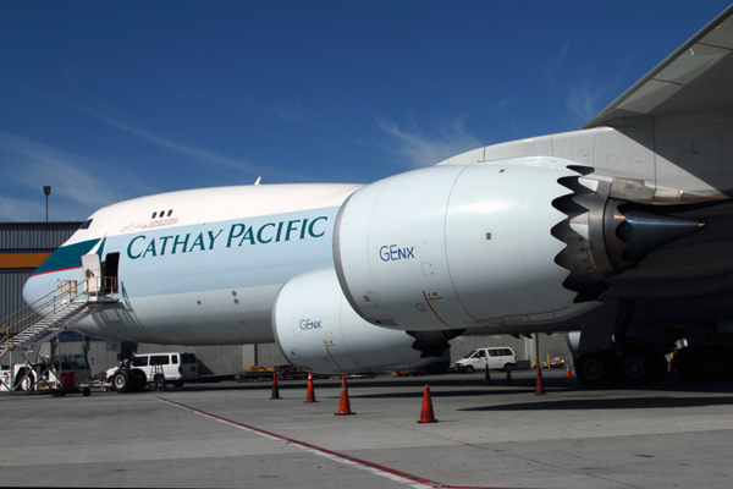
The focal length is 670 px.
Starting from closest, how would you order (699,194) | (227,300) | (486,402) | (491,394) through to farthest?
(699,194) → (486,402) → (491,394) → (227,300)

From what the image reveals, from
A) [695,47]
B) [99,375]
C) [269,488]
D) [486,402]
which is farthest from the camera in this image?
[99,375]

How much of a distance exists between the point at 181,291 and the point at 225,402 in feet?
15.3

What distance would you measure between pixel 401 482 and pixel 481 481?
2.27 ft

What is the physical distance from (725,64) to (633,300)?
8190mm

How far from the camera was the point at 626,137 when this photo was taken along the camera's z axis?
12.4 m

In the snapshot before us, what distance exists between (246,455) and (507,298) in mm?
5321

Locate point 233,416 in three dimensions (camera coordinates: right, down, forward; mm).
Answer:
(-2650, 3432, 13383)

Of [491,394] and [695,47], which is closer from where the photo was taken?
[695,47]

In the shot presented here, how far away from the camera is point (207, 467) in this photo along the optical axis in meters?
6.93

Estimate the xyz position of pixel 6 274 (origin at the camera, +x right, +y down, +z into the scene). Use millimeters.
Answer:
(-25279, 2103, 47031)

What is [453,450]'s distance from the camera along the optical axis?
7.57m

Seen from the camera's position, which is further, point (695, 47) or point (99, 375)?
point (99, 375)

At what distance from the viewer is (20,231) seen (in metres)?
47.6

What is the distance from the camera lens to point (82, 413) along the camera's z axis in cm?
1549

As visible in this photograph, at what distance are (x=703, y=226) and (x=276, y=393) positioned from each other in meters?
12.2

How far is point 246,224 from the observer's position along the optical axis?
66.7ft

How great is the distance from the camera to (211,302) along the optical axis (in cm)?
2055

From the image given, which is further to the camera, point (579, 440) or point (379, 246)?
point (379, 246)

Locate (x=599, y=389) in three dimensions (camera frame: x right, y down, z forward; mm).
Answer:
(5949, 3700, 17109)

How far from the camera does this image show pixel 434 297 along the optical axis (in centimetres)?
1162

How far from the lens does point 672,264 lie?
14398 mm

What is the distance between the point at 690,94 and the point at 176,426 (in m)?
10.5
